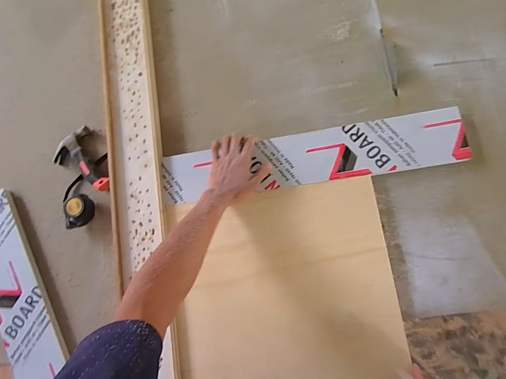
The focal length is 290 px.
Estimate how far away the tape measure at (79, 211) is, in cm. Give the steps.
Opposite edges: (78, 194), (78, 227)
Physical span: about 7.3 cm
Span in pixels = 227 - 194 = 33 px
Depth = focal length * physical span / span in pixels = 290 * 7.3 / 33 = 64.2 cm
